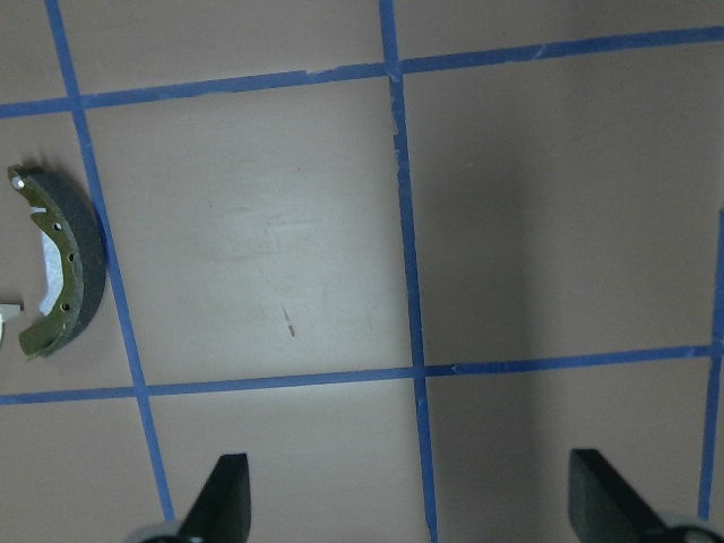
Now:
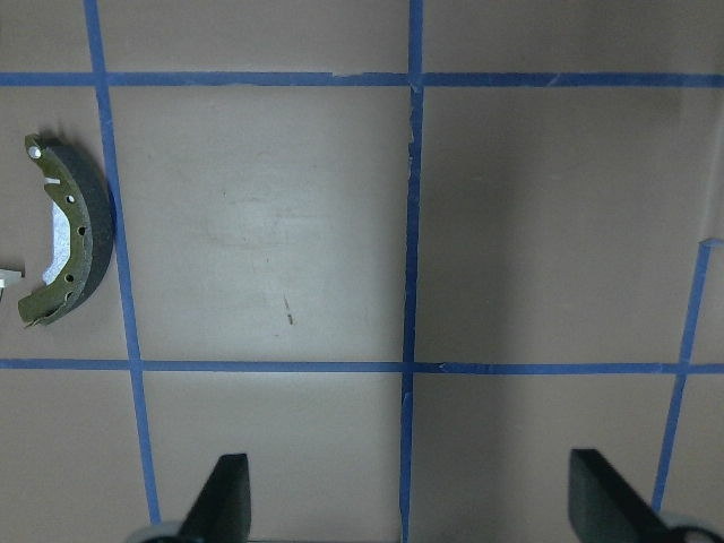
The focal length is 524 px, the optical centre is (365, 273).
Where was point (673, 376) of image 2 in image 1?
[707, 358]
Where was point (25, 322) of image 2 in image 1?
[27, 356]
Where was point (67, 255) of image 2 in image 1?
[61, 283]
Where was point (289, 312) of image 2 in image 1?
[289, 324]
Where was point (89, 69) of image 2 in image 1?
[64, 94]
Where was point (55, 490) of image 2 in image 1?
[74, 524]
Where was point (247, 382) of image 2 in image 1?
[253, 400]
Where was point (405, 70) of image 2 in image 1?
[381, 60]
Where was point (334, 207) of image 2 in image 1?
[323, 210]
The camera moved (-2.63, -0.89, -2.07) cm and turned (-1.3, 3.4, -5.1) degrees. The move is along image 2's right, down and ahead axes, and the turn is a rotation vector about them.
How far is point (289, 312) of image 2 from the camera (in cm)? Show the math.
In image 1: (289, 324)
Lens distortion: small
Without the rotation = (289, 324) rotated by (1.3, -3.4, 5.1) degrees = (253, 304)
Disparity in x = 253 - 289 = -36 px
Pixels from centre = 253 - 365 = -112 px
Depth = (focal length * move right - pixels from centre * move ahead) / disparity = (524 * (-2.63) - (-112) * (-2.07)) / (-36) = (-1378.12 - 231.84) / (-36) = -1609.96 / (-36) = 44.7 cm
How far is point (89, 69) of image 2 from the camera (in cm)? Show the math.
In image 1: (64, 94)
Lens distortion: small
Without the rotation = (64, 94) rotated by (1.3, -3.4, 5.1) degrees = (37, 45)
Disparity in x = 37 - 89 = -52 px
Pixels from centre = 37 - 365 = -328 px
Depth = (focal length * move right - pixels from centre * move ahead) / disparity = (524 * (-2.63) - (-328) * (-2.07)) / (-52) = (-1378.12 - 678.96) / (-52) = -2057.08 / (-52) = 39.6 cm
